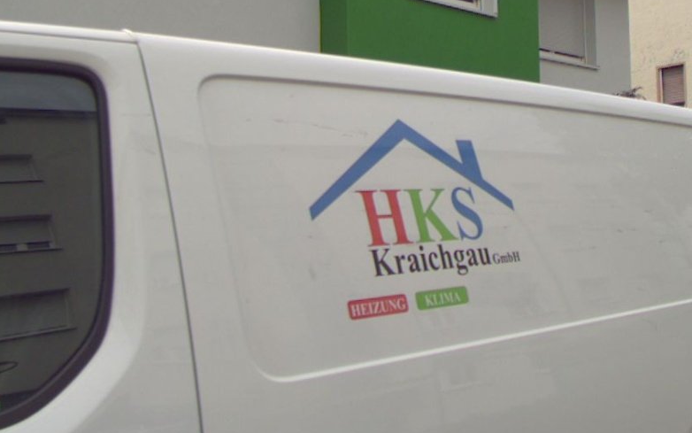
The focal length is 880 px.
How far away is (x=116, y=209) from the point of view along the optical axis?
143 cm

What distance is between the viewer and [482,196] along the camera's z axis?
2.06m

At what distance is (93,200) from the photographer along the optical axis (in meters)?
1.43

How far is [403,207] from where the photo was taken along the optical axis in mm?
1717

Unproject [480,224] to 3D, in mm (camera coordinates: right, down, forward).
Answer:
(323, 18, 2117)

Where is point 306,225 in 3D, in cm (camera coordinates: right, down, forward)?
(-9, 2, 195)

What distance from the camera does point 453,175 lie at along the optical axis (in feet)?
5.64

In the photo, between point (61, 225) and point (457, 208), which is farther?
point (457, 208)

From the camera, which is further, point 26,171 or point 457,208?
point 457,208

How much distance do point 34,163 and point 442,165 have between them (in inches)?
29.5

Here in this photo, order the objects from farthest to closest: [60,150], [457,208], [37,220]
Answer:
[457,208], [60,150], [37,220]

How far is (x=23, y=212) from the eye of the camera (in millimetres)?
1337

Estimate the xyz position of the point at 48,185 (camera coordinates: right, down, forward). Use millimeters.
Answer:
(-466, -47, 1377)

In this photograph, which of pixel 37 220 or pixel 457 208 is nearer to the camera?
pixel 37 220

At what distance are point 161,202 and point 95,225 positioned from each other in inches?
6.0

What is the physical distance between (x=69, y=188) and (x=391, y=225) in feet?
2.73

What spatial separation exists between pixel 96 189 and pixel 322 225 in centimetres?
64

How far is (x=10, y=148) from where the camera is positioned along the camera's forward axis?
1.39 meters

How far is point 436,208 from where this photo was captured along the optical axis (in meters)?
1.76

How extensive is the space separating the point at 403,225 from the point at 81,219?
0.85 m

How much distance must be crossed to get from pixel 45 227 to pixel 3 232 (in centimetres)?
6

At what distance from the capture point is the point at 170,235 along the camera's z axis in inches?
67.5

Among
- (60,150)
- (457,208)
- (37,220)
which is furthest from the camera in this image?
(457,208)
